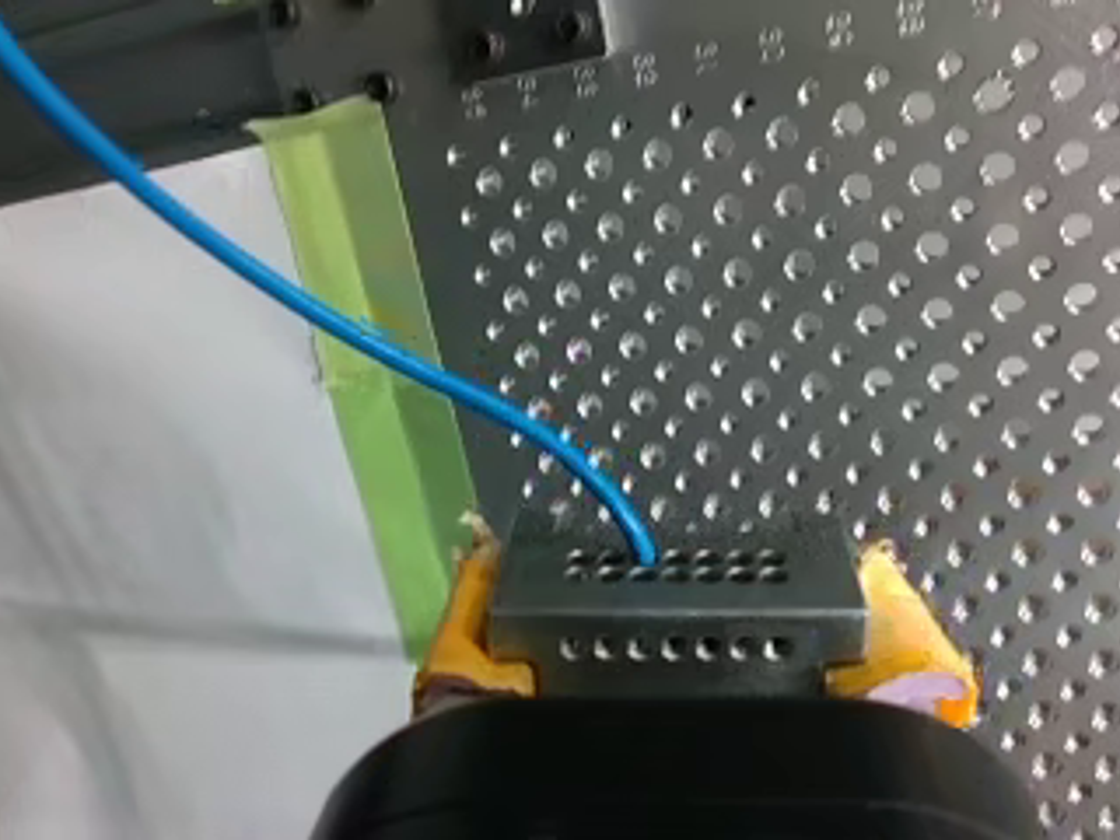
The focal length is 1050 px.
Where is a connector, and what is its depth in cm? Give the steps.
Position in the image: (677, 596)
Endpoints: (495, 600), (862, 600)
Span in pixels = 862 - 495 = 367 px
Real span ~ 4.0 cm
Depth = focal length * real span / span in pixels = 1050 * 4.0 / 367 = 11.4 cm
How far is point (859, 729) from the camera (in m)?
0.08
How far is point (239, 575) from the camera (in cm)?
45.3
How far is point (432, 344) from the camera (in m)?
0.38
